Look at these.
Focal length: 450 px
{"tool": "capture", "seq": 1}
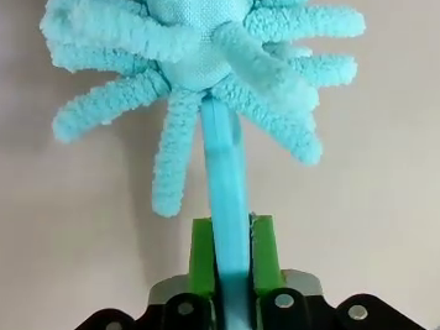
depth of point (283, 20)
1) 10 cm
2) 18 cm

1

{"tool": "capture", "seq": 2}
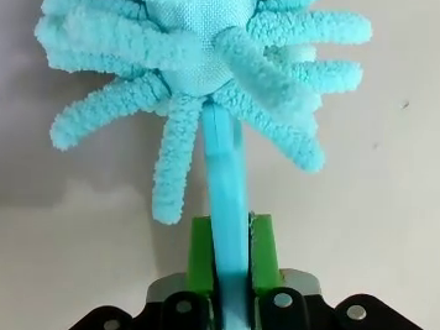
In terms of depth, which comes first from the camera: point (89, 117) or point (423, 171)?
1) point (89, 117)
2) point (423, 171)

1

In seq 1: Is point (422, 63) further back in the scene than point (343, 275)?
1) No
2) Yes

1

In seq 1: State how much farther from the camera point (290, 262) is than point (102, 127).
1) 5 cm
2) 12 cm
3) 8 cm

3

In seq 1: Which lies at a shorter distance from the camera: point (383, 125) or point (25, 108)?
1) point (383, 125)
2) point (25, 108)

2

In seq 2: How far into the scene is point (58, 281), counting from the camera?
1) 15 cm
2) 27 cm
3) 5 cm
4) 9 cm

1

